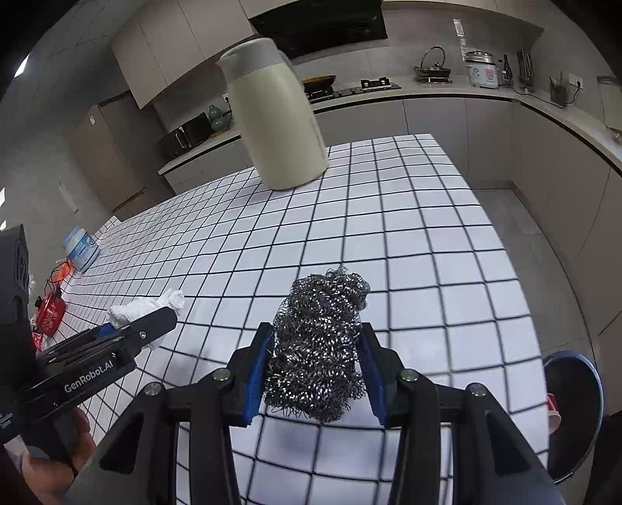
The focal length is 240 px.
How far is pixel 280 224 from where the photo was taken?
0.32 meters

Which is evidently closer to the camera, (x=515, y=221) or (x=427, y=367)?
(x=427, y=367)

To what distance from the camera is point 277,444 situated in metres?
0.14

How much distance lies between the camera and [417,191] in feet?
0.93

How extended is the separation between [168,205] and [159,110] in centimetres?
227.5

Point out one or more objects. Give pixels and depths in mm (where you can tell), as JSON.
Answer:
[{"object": "L-shaped kitchen counter", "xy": [447, 87], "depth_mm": 1026}, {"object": "rice cooker", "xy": [482, 69]}, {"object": "red tin", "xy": [49, 313]}, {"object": "dark round bin", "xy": [575, 412]}, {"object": "steel wool scourer", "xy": [321, 346], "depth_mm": 95}, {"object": "blue-and-white tub", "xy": [81, 249]}]

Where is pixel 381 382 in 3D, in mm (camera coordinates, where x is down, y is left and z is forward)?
(39, -23, 72)

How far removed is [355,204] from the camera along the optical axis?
0.30m

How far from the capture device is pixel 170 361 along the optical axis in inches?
8.65

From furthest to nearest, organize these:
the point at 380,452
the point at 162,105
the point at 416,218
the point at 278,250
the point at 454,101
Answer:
the point at 162,105 → the point at 454,101 → the point at 278,250 → the point at 416,218 → the point at 380,452

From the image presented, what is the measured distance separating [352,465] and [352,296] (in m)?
0.12

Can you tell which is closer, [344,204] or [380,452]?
[380,452]

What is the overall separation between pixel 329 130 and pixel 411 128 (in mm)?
557

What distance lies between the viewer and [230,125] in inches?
72.27

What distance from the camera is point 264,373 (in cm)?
9.2

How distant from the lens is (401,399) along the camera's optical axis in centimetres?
6.5

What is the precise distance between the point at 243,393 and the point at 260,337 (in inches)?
1.33

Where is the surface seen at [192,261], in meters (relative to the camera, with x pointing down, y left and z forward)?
(-0.009, 0.189, 0.339)
